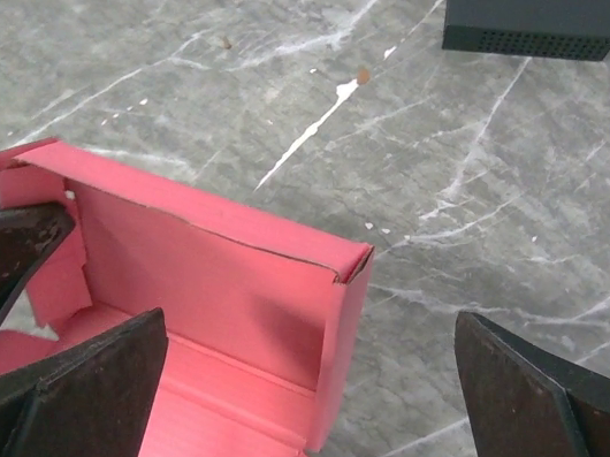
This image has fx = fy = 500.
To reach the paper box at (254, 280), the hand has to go left.
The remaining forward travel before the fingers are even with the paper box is 30 millimetres.
